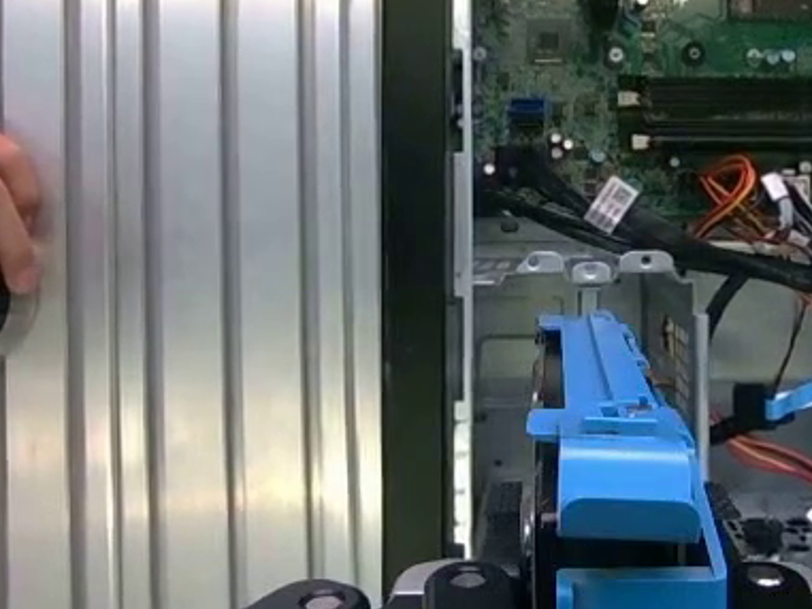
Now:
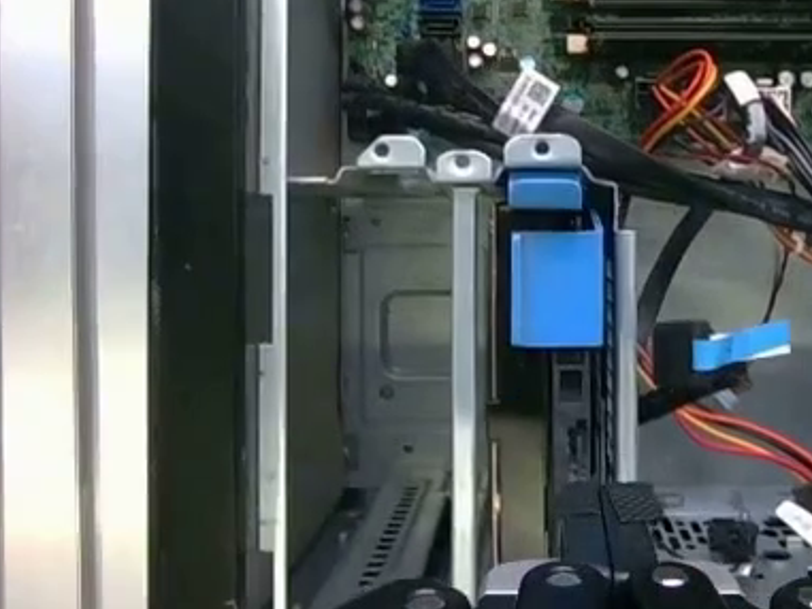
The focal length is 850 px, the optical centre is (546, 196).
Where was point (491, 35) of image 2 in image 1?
[567, 130]
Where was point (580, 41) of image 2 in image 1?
[643, 140]
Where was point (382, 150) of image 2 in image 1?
[534, 261]
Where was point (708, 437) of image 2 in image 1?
[750, 458]
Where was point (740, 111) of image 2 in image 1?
[773, 205]
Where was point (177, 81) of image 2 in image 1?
[401, 221]
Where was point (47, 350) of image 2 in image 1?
[201, 383]
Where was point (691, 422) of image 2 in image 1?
[738, 447]
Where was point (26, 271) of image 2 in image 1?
[183, 319]
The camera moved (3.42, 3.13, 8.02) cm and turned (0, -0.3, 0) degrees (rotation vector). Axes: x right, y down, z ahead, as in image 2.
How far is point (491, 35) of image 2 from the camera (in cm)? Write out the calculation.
In image 1: (567, 130)
Lens distortion: small
With the camera's turn undone = (567, 130) rotated by (0, 0.3, 0) degrees = (571, 130)
Shift in y = 130 - 35 = 95 px
Pixels from centre = 130 - 196 = -66 px
Depth = (focal length × move down - pixels from centre × move ahead) / shift = (850 × 3.13 - (-66) × 8.02) / 95 = (2660.5 - (-529.32)) / 95 = 3189.82 / 95 = 33.6 cm
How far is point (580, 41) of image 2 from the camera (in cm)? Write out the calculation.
In image 1: (643, 140)
Lens distortion: small
With the camera's turn undone = (643, 140) rotated by (0, 0.3, 0) degrees = (648, 140)
Shift in y = 140 - 41 = 99 px
Pixels from centre = 140 - 196 = -56 px
Depth = (focal length × move down - pixels from centre × move ahead) / shift = (850 × 3.13 - (-56) × 8.02) / 99 = (2660.5 - (-449.12)) / 99 = 3109.62 / 99 = 31.4 cm
